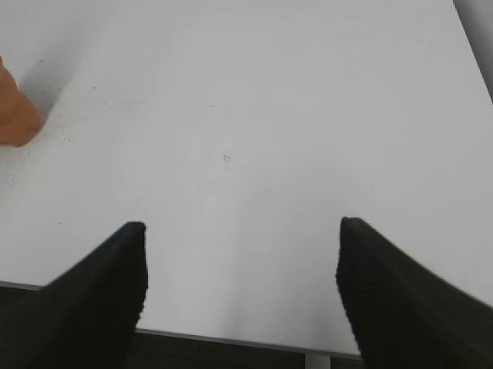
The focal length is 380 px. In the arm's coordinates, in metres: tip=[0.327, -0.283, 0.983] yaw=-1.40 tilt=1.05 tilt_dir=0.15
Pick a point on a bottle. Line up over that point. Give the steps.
Bottle: pixel (21, 124)
Going straight down, the gripper lands at: (230, 364)
Gap right in the image ~ -0.222 m
Gap up in the image ~ 0.229 m
Image right, in the arm's axes = (cos(yaw), sin(yaw)) = (cos(-1.40), sin(-1.40)) = (0.170, -0.985)
Image up, in the arm's axes = (-sin(yaw), cos(yaw)) = (0.985, 0.170)
Move = gap right * image right + gap up * image up = -0.222 * (0.170, -0.985) + 0.229 * (0.985, 0.170) = (0.188, 0.258) m
New position = tip + move = (0.327, -0.283) + (0.188, 0.258) = (0.515, -0.025) m
Distance to move = sqrt(0.188**2 + 0.258**2) = 0.319 m
Lined up already (within 0.02 m)? 0.319 >= 0.02, so no
